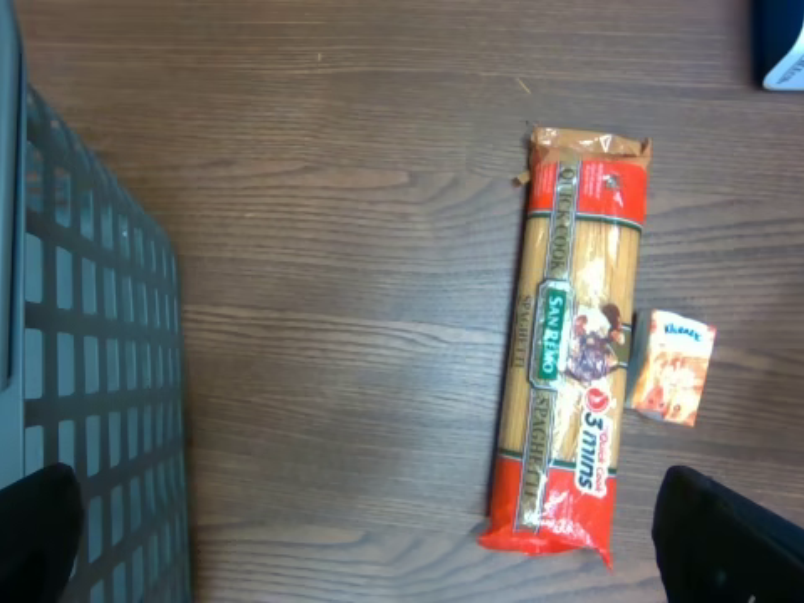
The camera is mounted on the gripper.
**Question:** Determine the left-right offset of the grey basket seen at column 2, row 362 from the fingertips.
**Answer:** left by 0.109 meters

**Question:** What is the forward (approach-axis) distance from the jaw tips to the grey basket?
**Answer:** 0.069 meters

